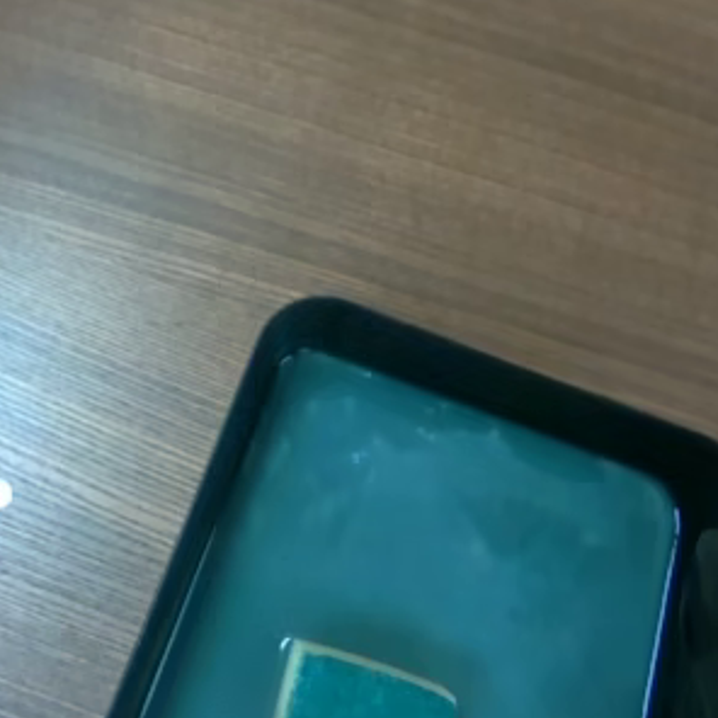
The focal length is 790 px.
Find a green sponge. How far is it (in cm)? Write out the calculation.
Location: (350, 697)
Endpoints: (282, 687), (440, 687)
Size in the image = 440 - 282 = 158 px
True size: about 5.1 cm
Distance = focal length * true size / size in the image = 790 * 5.1 / 158 = 25.5 cm
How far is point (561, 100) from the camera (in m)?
0.383
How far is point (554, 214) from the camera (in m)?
0.359
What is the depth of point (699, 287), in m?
0.351
